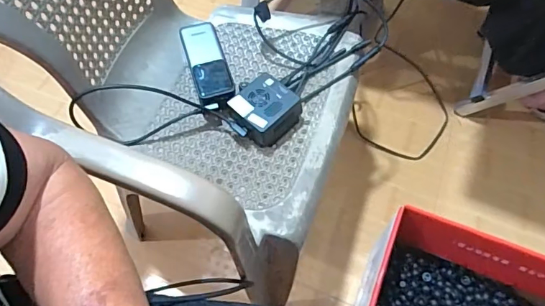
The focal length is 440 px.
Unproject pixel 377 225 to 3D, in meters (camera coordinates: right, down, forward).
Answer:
(0.205, 0.138, 0.881)

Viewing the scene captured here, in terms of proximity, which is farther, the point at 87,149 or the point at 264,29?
the point at 264,29

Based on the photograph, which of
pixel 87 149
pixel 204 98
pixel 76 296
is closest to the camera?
pixel 76 296

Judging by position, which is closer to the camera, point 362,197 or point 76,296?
point 76,296

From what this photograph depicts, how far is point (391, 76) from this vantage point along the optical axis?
1.044m

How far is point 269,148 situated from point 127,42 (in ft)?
0.865

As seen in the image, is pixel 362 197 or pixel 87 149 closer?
pixel 87 149

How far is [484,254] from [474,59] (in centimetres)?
59.0

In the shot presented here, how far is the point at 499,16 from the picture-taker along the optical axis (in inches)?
32.88

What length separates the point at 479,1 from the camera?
0.809m

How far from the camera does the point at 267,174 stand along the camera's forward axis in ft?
1.946

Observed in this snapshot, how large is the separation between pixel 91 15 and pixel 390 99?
68.1 centimetres

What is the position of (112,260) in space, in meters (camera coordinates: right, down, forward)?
(-0.104, 0.068, 0.294)

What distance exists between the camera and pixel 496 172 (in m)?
0.948

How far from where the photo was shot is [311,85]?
0.674 m

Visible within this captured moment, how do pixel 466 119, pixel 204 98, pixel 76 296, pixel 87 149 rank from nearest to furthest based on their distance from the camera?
1. pixel 76 296
2. pixel 87 149
3. pixel 204 98
4. pixel 466 119

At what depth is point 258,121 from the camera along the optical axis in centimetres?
58.4

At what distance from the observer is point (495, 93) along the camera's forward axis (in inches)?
35.50

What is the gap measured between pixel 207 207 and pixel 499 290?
59.9 centimetres

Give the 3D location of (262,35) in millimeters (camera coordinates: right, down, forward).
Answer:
(-15, -190, 694)

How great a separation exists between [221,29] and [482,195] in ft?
2.051

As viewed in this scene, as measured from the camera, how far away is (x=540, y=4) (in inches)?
31.21

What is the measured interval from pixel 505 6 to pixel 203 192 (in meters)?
0.728
